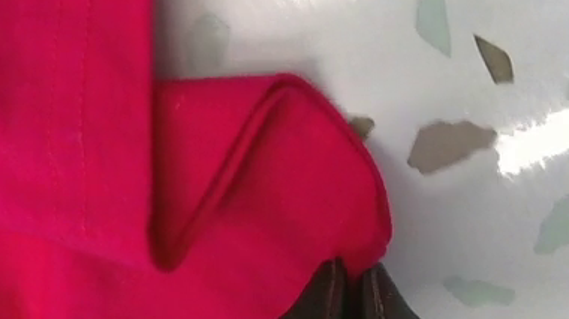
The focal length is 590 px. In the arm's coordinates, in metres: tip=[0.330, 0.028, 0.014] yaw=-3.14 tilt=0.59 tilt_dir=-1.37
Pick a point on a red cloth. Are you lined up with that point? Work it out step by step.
Red cloth: at (80, 214)
Where the gripper would land: (353, 276)
Error right in the image ≈ -0.058 m
Error up in the image ≈ 0.021 m
Image right, in the arm's axes = (cos(yaw), sin(yaw)) = (cos(-3.14), sin(-3.14)) = (-1.000, -0.002)
Image up, in the arm's axes = (-sin(yaw), cos(yaw)) = (0.002, -1.000)
Move = error right * image right + error up * image up = -0.058 * (-1.000, -0.002) + 0.021 * (0.002, -1.000) = (0.058, -0.021) m
New position = tip + move = (0.330, 0.028) + (0.058, -0.021) = (0.388, 0.007) m
Length of the move = sqrt(0.058^2 + (-0.021)^2) = 0.062 m
Lined up (within 0.02 m)? 0.062 >= 0.02, so no
